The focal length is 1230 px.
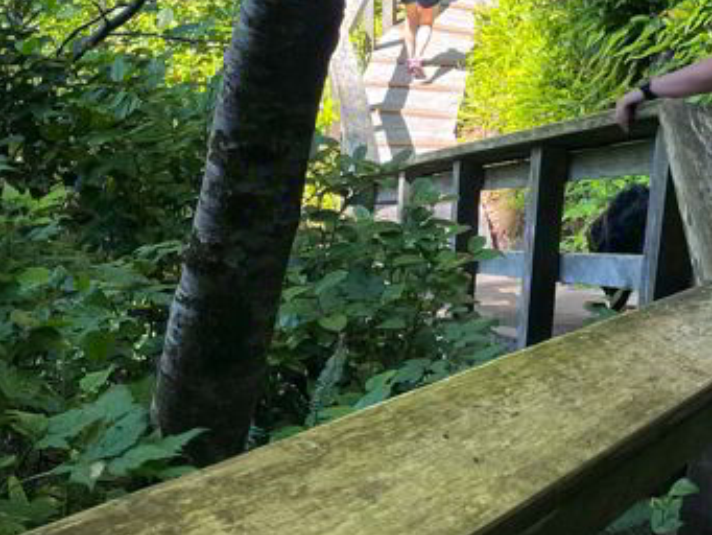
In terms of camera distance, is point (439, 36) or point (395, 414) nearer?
point (395, 414)

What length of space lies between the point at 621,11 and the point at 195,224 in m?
7.51

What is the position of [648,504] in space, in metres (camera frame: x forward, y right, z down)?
(2.85, 0.68, 0.54)

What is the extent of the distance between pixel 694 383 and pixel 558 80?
8.36m

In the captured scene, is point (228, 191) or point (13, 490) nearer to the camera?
point (13, 490)

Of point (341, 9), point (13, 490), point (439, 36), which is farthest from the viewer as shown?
point (439, 36)

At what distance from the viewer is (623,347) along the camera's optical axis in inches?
66.8

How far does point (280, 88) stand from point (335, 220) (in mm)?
1630

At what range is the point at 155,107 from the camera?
163 inches

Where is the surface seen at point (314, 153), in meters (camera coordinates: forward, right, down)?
(4.33, -0.15, -0.40)

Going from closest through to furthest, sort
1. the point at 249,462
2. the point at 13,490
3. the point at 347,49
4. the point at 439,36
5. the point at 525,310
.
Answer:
the point at 249,462
the point at 13,490
the point at 525,310
the point at 347,49
the point at 439,36

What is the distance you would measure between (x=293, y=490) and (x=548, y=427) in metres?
0.37

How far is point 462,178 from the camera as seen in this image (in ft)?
17.0

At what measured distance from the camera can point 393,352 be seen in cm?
359

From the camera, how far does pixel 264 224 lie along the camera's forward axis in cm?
237

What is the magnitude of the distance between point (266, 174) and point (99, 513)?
4.45 feet

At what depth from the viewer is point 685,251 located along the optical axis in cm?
334

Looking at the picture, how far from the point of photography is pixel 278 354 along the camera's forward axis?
10.5 feet

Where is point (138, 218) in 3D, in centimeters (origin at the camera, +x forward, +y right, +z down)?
(403, -70, -16)

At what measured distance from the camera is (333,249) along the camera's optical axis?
151 inches

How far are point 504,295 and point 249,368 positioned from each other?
5148 mm

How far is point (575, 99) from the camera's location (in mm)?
9417
